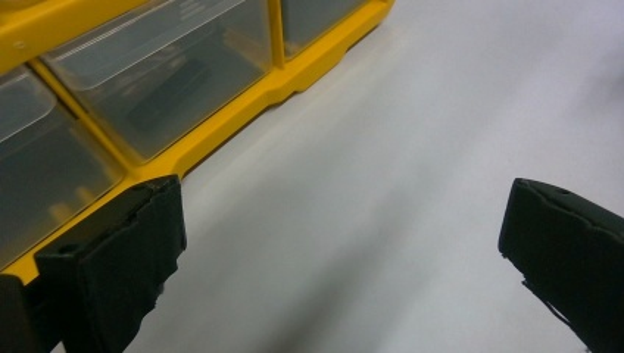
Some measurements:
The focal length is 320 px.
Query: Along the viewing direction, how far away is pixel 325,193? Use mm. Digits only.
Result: 206
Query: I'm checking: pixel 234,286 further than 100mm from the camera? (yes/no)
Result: yes
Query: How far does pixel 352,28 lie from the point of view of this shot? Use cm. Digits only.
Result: 25.5
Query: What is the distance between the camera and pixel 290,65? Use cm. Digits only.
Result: 23.0
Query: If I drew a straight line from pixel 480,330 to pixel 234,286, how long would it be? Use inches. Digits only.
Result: 5.2
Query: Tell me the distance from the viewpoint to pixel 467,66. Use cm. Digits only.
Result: 26.9
